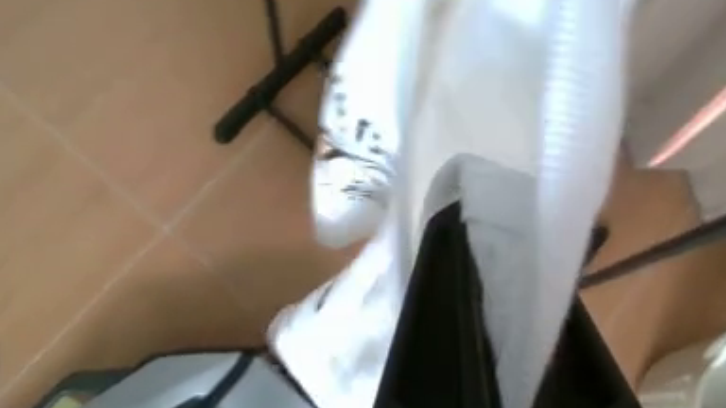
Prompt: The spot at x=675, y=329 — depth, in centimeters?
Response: About 125.1 centimeters.

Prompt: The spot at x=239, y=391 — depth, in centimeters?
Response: About 97.0 centimeters.

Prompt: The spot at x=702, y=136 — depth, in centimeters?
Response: About 112.4 centimeters.

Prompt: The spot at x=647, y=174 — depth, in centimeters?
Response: About 133.6 centimeters.

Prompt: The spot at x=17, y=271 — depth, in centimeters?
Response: About 126.4 centimeters.

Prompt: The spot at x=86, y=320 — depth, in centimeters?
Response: About 124.2 centimeters.

